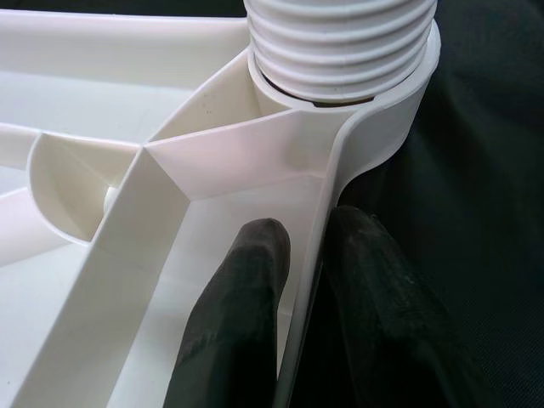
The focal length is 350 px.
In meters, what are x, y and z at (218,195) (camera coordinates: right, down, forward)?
(-0.025, -0.003, 0.152)

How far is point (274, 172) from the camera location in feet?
0.45

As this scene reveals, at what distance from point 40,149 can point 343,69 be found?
0.390 ft

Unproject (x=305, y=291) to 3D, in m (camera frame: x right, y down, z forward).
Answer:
(0.007, 0.020, 0.080)

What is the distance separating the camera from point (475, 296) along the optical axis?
106 mm

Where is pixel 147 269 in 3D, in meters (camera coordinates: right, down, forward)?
(-0.050, 0.026, 0.135)

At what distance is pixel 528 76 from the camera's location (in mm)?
140

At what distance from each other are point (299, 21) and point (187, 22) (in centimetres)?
8.7

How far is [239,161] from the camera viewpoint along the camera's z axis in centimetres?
13.0

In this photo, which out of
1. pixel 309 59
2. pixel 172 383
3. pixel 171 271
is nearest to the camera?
pixel 172 383

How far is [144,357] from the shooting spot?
0.12 metres

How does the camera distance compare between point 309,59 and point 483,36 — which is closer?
point 309,59

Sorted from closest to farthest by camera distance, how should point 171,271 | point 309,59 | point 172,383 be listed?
point 172,383, point 309,59, point 171,271

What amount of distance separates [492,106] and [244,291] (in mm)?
129

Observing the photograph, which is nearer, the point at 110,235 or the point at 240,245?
the point at 240,245

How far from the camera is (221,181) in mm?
142

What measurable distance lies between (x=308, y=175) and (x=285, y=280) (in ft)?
0.21

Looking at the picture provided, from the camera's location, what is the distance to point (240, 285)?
0.211 ft

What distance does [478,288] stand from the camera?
106 mm

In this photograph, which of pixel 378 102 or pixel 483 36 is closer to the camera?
pixel 378 102

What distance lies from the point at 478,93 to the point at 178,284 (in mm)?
143

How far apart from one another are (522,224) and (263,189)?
9.3 cm

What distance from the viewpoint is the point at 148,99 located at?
0.19 meters
